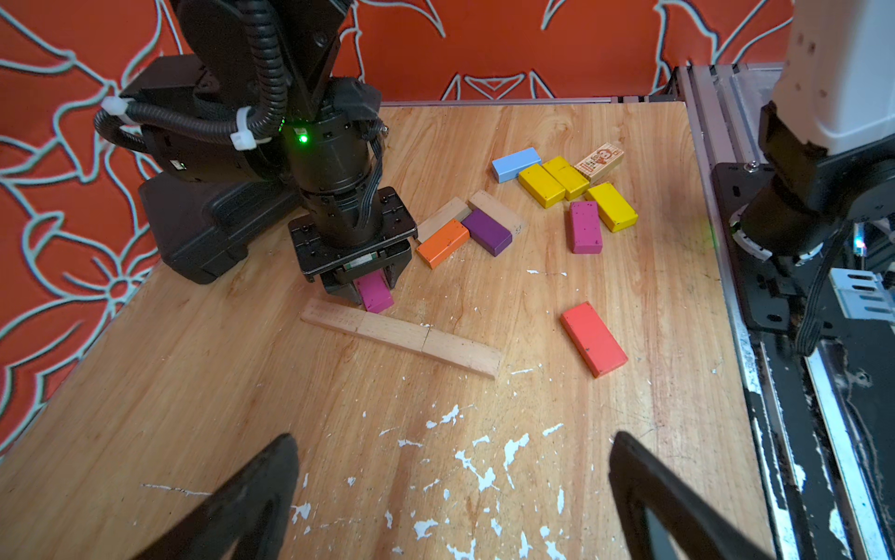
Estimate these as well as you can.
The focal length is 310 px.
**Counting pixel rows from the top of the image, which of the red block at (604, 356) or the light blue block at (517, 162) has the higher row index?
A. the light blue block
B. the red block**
B

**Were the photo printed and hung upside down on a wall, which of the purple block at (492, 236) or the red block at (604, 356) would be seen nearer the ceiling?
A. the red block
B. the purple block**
A

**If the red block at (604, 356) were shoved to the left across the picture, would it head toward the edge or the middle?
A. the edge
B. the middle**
B

